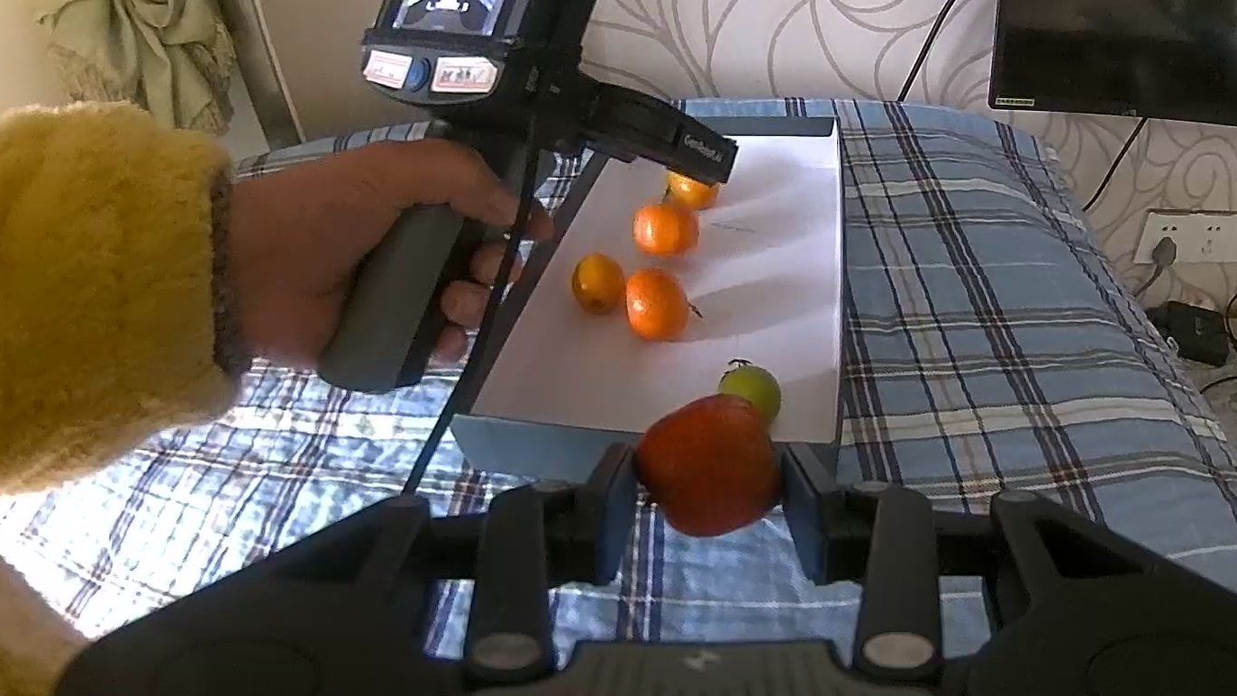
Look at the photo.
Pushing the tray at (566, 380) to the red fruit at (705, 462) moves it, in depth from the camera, closer
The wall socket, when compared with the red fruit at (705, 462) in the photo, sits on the right.
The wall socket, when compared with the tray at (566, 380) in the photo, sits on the right.
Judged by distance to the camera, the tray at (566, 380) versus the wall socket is closer.
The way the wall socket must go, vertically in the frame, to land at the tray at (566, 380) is down.
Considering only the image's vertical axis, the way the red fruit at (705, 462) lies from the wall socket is down.
